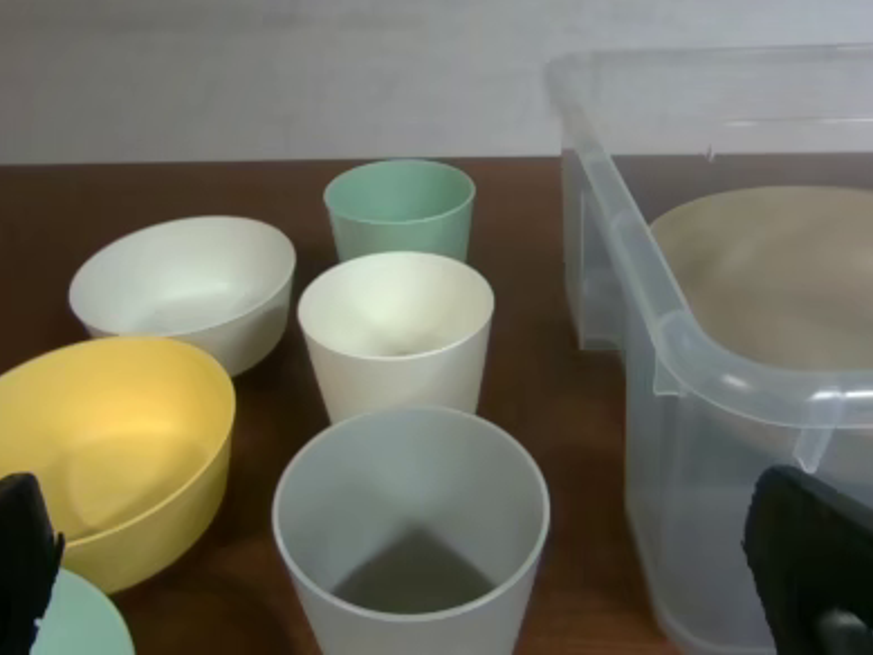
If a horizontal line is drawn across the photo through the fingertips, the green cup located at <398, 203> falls above it.
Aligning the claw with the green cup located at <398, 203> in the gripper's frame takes 7 millimetres left and 83 millimetres down.
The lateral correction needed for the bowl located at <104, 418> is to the left.
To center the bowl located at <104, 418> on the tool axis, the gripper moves 144 millimetres left and 149 millimetres down.
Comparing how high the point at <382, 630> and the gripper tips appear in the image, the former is lower.
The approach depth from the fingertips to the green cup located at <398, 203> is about 310 millimetres.
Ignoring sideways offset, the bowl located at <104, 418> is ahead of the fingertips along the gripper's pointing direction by 202 millimetres.
